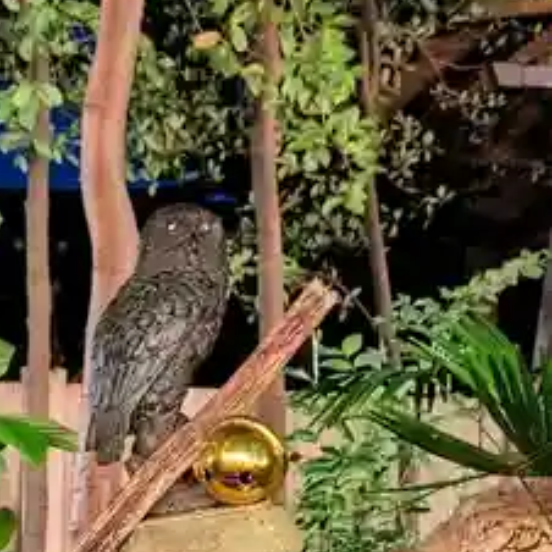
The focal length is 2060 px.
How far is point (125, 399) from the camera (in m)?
2.636
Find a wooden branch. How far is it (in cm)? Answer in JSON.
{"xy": [138, 506], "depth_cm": 238.2}
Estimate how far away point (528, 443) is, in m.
2.568
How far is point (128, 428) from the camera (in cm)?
267.6
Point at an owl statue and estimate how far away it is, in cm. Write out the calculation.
Position in the image: (157, 333)
Edge pixels: (111, 462), (201, 208)
Span in pixels = √((201 − 111)² + (462 − 208)²) = 269 px
True span ≈ 34.9 cm
Distance = focal length × true span / span in pixels = 2060 × 34.9 / 269 = 267.3 cm
